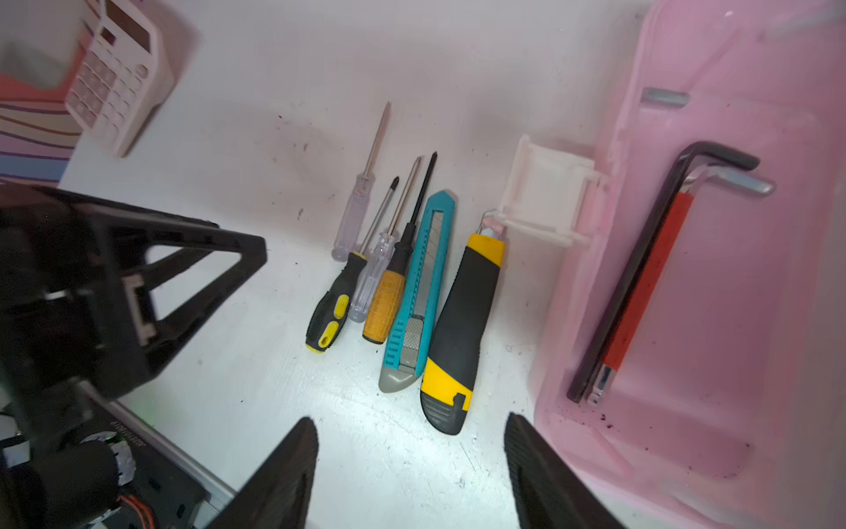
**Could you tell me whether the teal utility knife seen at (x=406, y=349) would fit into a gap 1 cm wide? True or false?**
False

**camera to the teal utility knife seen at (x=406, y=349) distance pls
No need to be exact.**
23 cm

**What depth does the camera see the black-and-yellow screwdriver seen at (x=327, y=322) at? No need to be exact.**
24 cm

